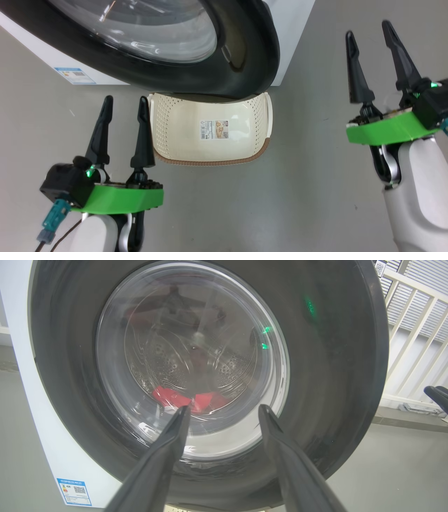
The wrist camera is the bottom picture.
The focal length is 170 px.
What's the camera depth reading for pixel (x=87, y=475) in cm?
38.2
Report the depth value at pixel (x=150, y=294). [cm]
28.1
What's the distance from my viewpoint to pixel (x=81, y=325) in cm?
25.4
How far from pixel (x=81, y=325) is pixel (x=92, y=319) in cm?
1.9
